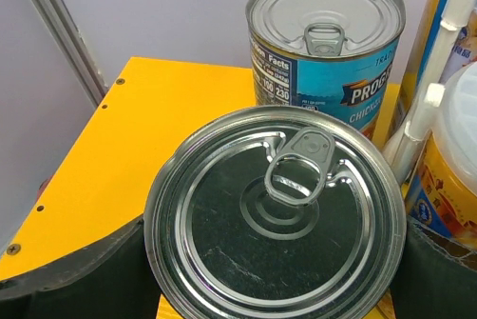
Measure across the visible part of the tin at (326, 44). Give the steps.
True size ≈ 8.0 cm
Opposite edges: (247, 21), (392, 64)
Size in pixels = sqrt((392 - 247)^2 + (64 - 21)^2) = 151 px
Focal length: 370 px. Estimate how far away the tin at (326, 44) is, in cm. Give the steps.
Depth = focal length * true size / size in pixels = 370 * 8.0 / 151 = 19.6 cm
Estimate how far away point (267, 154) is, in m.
0.133
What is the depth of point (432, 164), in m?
0.119
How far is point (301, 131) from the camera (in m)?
0.134
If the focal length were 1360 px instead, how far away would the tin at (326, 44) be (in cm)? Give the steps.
Depth = focal length * true size / size in pixels = 1360 * 8.0 / 151 = 72.1 cm
